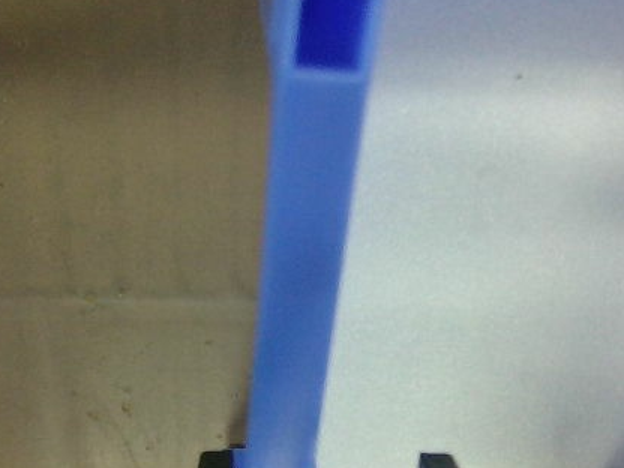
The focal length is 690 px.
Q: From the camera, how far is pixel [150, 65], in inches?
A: 8.4
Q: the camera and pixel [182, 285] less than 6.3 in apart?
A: no
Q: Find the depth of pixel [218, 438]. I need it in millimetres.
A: 269
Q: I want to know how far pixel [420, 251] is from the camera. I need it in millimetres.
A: 244
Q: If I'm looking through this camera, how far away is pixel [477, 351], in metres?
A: 0.264
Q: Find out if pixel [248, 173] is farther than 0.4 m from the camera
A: no
